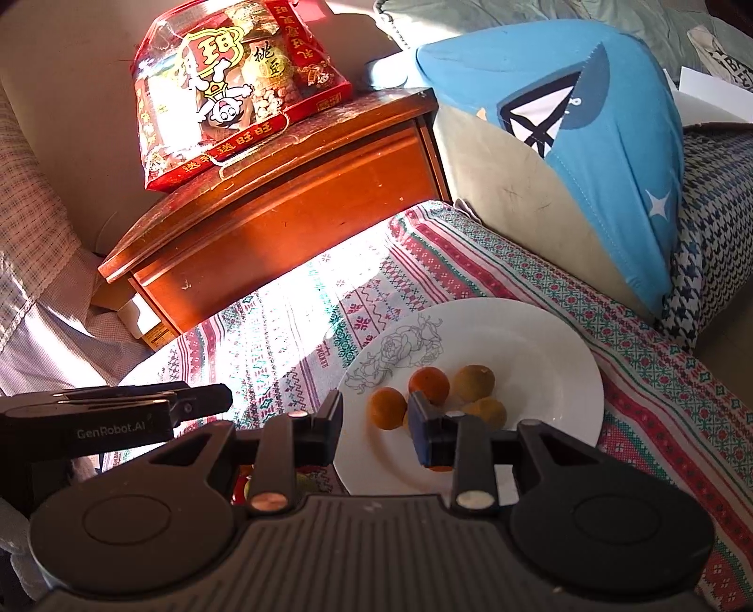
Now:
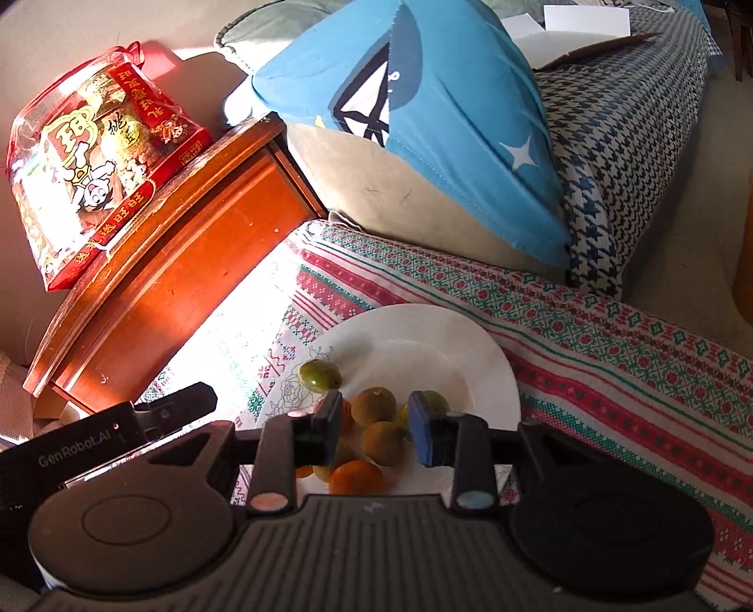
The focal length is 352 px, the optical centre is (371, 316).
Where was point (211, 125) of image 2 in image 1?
[353, 82]
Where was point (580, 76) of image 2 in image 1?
[705, 148]
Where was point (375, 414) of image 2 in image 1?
[483, 388]
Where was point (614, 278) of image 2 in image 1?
[691, 340]
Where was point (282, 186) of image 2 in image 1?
[418, 160]
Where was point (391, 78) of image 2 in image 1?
[572, 102]
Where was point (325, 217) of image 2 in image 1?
[449, 201]
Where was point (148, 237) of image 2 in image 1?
[280, 165]
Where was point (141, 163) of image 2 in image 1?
[279, 96]
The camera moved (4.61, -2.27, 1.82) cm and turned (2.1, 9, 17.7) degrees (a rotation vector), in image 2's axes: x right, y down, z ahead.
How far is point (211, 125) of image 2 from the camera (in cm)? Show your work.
Match in image 1: (353, 82)
Lens distortion: too large to triangulate
Depth ≈ 52.3 cm
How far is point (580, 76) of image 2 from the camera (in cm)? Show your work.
Match in image 1: (705, 148)
Lens distortion: too large to triangulate
Depth ≈ 32.1 cm
